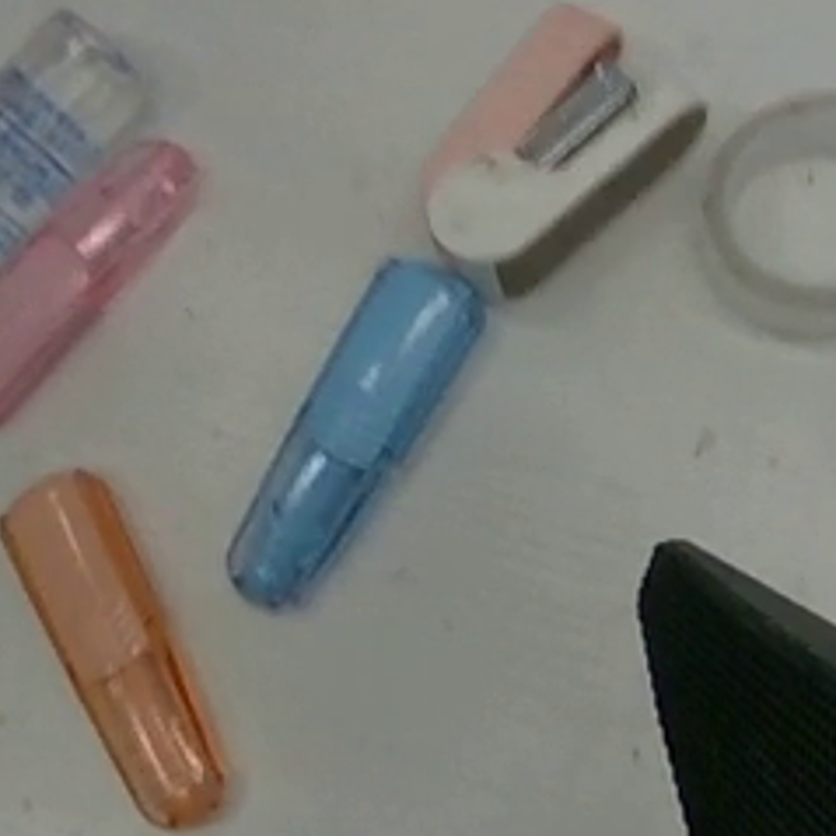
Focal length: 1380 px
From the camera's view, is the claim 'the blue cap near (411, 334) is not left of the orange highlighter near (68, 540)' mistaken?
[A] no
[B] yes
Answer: A
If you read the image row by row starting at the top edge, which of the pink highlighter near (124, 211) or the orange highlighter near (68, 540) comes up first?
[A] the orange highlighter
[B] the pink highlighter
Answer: B
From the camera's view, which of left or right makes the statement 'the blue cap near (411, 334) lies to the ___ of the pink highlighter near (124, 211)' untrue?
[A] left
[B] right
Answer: A
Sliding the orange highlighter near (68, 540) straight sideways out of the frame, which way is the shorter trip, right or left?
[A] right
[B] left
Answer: B
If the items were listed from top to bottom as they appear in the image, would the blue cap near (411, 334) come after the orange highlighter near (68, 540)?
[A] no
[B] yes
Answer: A
